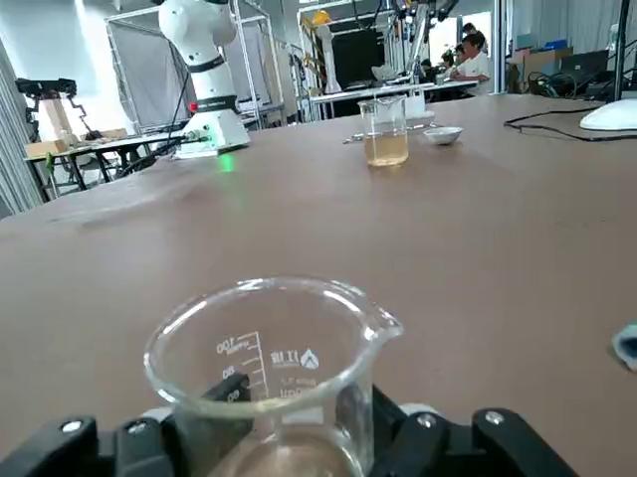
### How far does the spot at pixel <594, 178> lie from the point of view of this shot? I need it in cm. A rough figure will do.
~41 cm.

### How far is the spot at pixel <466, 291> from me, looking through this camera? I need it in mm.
~240 mm.

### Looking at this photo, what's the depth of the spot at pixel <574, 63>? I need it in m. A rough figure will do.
~1.37 m.

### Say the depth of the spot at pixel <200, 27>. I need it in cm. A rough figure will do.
~97 cm.

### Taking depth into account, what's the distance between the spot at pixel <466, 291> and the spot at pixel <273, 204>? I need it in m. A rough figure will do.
~0.32 m.

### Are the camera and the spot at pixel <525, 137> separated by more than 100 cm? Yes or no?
No.

